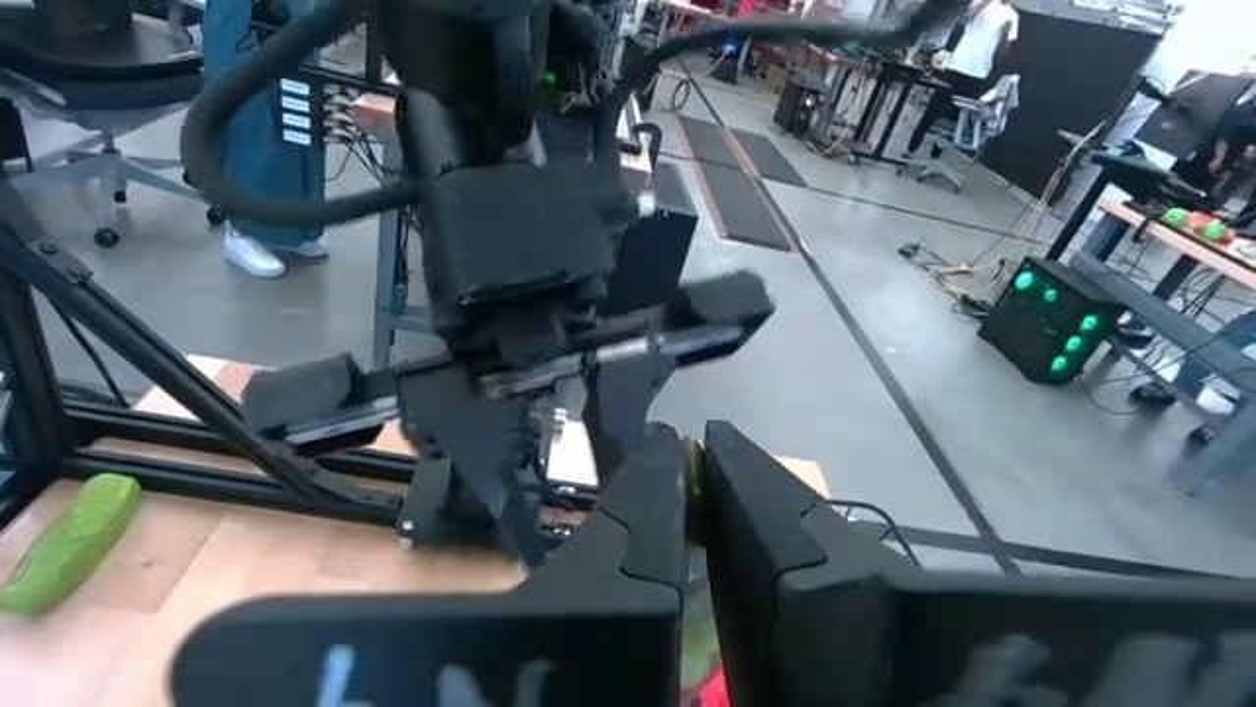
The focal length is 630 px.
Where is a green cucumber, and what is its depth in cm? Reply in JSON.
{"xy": [67, 550], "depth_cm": 45.3}
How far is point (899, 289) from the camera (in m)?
3.842
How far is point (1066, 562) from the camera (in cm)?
209.3
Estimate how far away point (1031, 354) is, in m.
3.279
